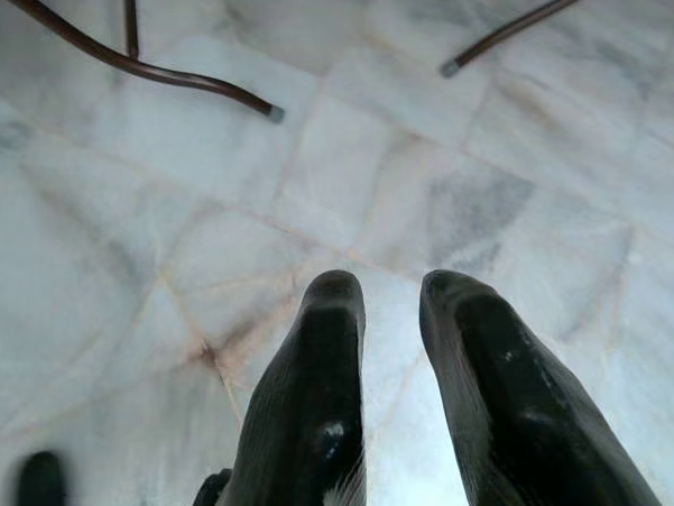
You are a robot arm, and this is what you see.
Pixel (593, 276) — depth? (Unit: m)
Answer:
0.705
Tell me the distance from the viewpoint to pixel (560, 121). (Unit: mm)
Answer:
812
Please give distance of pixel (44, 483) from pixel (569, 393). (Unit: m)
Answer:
0.714
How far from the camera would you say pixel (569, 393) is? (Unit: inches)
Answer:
2.4
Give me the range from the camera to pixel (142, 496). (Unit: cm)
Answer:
58.1
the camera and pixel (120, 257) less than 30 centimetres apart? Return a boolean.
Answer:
false
